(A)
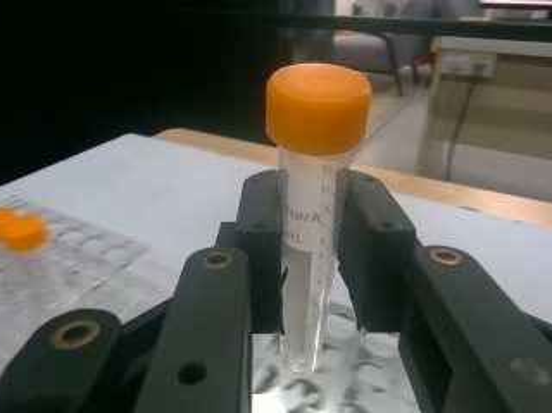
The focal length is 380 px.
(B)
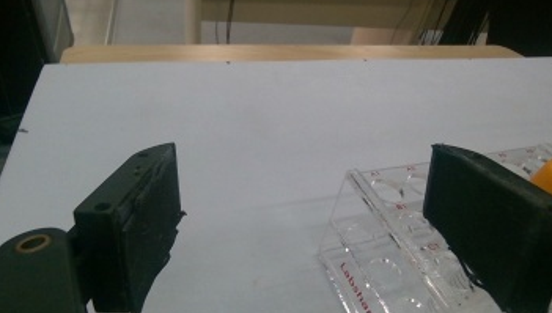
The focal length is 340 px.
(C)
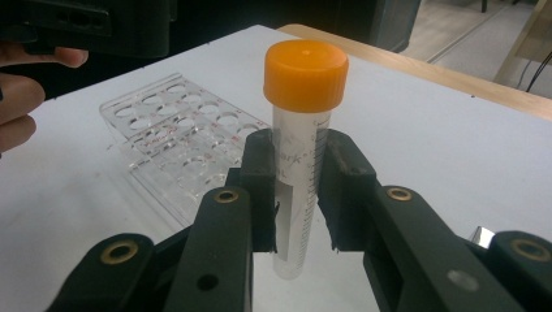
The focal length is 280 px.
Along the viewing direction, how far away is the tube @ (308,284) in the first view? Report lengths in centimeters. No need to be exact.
10 centimeters

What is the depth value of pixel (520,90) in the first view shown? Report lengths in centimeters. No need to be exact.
131 centimeters

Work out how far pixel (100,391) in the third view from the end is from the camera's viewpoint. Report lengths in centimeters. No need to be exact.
5 centimeters

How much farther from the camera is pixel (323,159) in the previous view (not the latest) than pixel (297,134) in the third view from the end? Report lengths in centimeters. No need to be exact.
24 centimeters

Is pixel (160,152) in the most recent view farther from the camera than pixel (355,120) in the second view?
No

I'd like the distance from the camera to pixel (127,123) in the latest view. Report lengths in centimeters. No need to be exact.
22 centimeters

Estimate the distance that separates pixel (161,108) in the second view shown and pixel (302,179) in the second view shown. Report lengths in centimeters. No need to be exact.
15 centimeters

